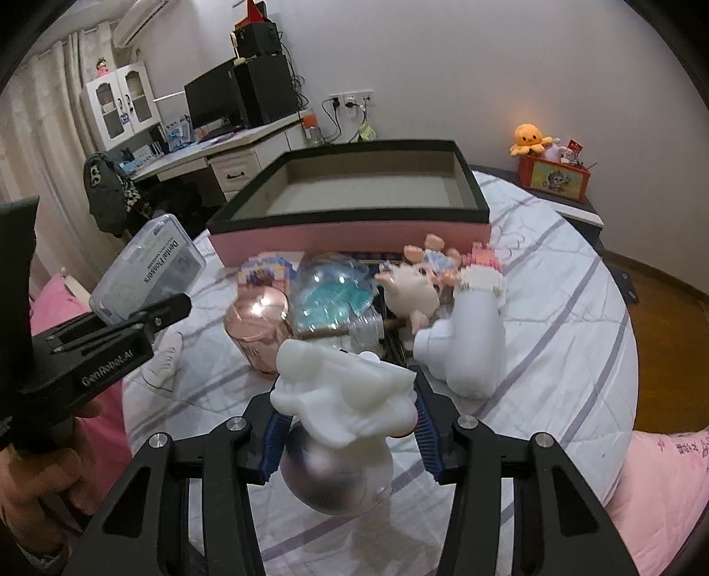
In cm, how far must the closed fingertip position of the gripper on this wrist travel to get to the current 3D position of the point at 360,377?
5.4

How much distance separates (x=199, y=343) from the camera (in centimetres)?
21.7

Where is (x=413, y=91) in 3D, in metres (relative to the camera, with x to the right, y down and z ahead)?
(0.303, -1.011, 0.986)

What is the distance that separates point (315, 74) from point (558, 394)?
159.7cm

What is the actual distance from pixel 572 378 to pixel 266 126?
1333 millimetres

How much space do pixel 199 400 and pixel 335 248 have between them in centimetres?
17.6

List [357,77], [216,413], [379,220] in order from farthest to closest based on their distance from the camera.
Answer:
[357,77]
[379,220]
[216,413]

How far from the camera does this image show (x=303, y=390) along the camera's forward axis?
82 mm

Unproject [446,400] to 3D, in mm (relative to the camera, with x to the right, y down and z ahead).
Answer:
(35, 35, 90)

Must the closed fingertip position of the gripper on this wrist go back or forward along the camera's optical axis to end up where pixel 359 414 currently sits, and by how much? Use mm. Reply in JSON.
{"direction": "back", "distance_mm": 53}

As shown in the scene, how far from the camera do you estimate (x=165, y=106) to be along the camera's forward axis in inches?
55.59

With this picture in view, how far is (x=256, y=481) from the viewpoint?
6.2 cm

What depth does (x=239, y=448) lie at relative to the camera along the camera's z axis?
68mm

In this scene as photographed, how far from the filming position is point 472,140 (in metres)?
1.061

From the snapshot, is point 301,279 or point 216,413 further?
point 301,279

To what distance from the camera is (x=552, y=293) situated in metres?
0.191

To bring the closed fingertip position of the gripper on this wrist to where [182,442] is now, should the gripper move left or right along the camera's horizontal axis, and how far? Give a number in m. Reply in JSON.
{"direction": "left", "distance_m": 0.053}

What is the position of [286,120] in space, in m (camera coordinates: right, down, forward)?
(-0.309, -0.893, 1.088)

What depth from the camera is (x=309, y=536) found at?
0.108 m

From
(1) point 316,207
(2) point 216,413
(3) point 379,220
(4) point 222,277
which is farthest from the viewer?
(1) point 316,207

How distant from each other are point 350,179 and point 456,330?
1.086 ft

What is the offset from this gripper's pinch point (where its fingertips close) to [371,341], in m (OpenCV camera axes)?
(0.013, -0.012, 0.047)

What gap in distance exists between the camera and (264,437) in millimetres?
71

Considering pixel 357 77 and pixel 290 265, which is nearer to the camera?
pixel 290 265

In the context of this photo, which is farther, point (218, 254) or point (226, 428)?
point (218, 254)

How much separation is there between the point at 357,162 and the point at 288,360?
397 millimetres

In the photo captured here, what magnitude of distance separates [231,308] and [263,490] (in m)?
0.120
